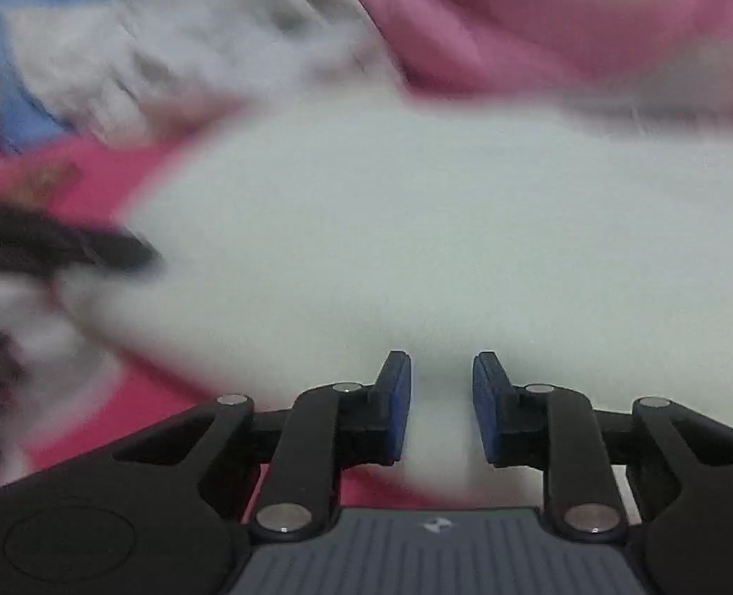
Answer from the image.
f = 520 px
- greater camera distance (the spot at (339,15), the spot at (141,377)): spot at (339,15)
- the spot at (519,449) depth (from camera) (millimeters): 91
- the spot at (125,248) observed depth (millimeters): 231
